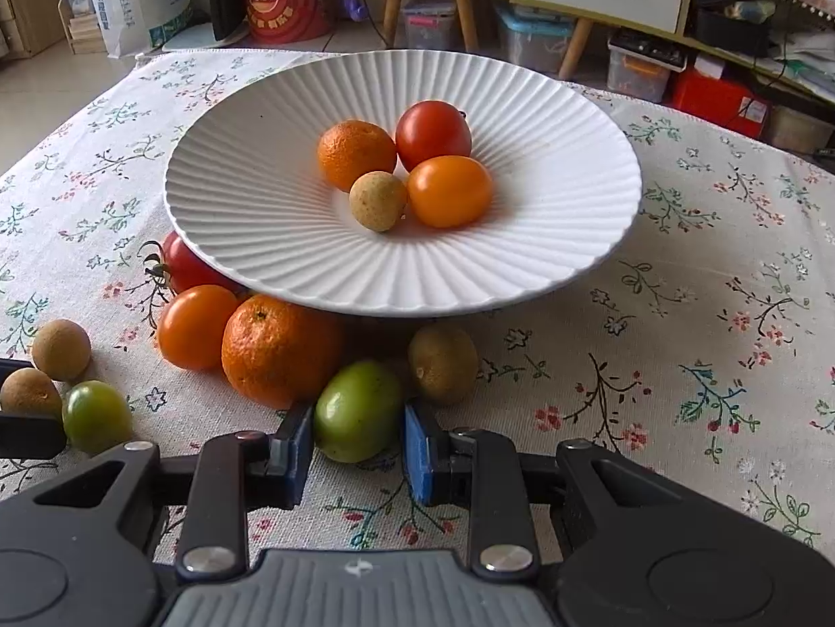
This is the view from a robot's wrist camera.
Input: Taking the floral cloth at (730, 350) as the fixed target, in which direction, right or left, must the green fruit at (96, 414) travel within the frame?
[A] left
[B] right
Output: [B]
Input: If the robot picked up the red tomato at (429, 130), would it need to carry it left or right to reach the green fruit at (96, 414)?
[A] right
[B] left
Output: [B]
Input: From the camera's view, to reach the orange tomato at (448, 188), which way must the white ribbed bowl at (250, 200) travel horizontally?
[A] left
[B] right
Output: [B]
